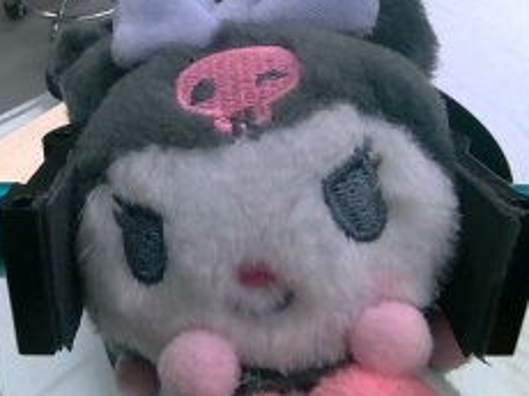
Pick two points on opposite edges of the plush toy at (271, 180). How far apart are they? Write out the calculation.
Real size ≈ 6.2 cm
Edges: (80, 209), (451, 154)
Apparent size = √((451 − 80)² + (209 − 154)²) = 375 px
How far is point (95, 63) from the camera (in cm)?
9.8
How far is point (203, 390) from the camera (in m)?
0.069
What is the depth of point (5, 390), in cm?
26.4
